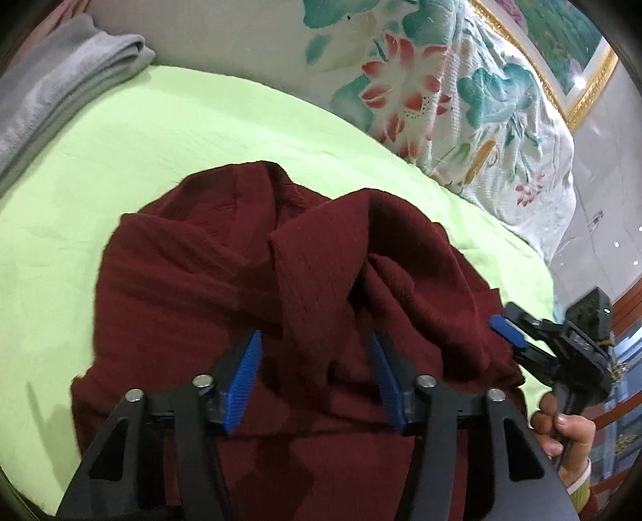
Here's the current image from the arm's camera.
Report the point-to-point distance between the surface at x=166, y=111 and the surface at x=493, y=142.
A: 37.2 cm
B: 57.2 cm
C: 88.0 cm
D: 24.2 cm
B
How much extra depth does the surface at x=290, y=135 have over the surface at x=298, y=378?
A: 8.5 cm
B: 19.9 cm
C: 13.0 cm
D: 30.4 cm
C
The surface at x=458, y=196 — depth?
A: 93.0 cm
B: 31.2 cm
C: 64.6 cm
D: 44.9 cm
D
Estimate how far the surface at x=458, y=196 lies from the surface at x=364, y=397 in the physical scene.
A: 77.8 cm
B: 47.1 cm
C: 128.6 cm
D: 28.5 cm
B
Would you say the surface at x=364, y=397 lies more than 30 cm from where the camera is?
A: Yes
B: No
B
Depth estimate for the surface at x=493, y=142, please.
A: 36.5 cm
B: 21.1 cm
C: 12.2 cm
A
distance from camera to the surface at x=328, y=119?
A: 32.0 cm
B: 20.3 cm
A
